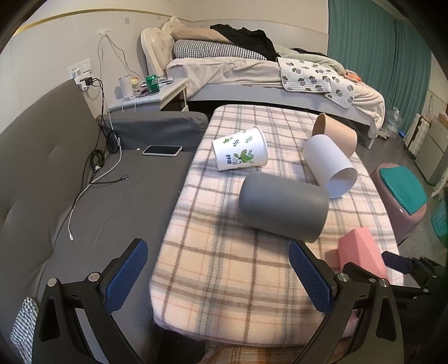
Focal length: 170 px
Would a robot be mistaken if it reported that the white cup seen at <241, 149> appears right of the phone seen at <165, 151> in the camera image? Return JSON.
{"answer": "no"}
To keep the beige cup seen at <344, 137> from colliding with the white cup seen at <241, 149>, which sideways direction in the image should it not be moved, left or right? Return JSON.
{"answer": "left"}
In the camera image, the beige cup seen at <344, 137> is absent from which side of the phone seen at <165, 151>: left or right? Return JSON.
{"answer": "left"}
